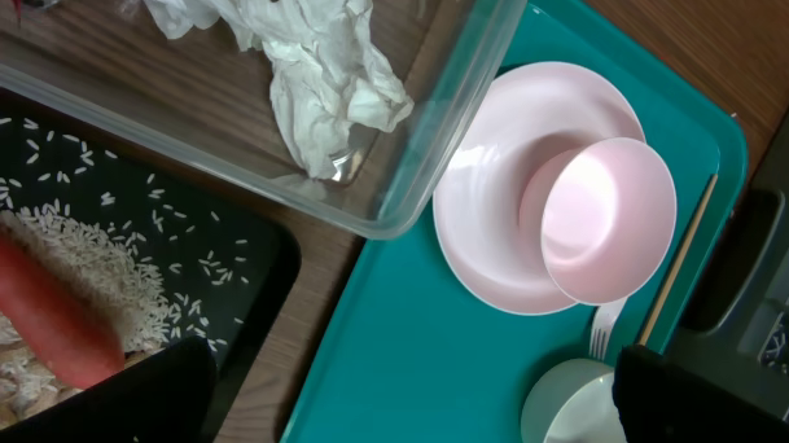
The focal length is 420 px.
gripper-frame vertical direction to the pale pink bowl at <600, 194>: down
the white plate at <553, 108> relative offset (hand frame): 104 mm right, 3 mm up, 248 mm forward
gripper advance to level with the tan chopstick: 288 mm
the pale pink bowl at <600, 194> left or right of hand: right
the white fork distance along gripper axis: 211 mm
